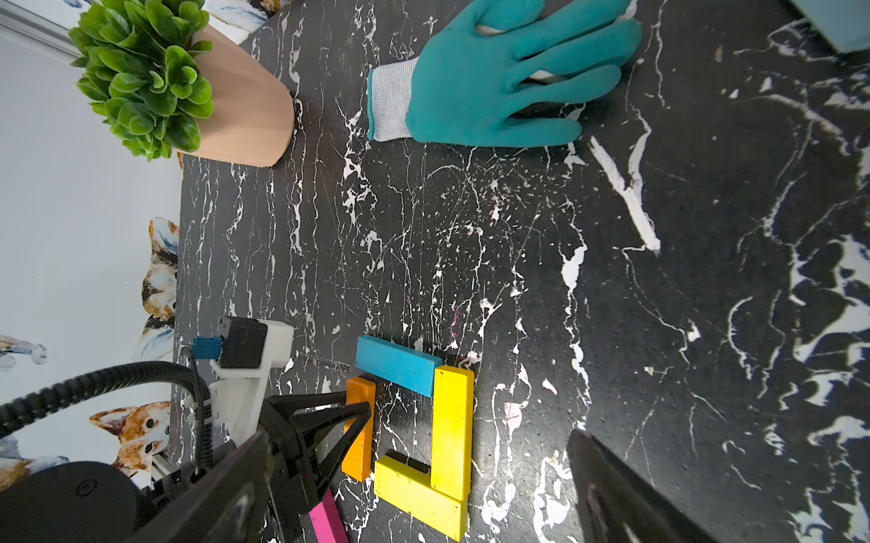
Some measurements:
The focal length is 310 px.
jaw tips to the yellow block at <403, 487> forward along the approach axis (cm) = 10.0
the potted plant at <206, 106> depth estimate (cm) = 28.2
jaw alignment to the potted plant at <206, 106> (cm; count left and down as positive) = [+20.2, -9.3]
the glove at <445, 97> lateral offset from the jaws (cm; positive means left) = -1.6
the orange block at <360, 389> approach depth from the jaw tips (cm) = 15.6
sideways and up-down TCP shift to the yellow block at <403, 487> (cm; use signs: + is left and down) = [+1.8, +18.8]
the orange block at <360, 389> left or right of hand = left
up/down move to align with the glove at <445, 97> (tool frame) (cm; count down as positive) = -9.8
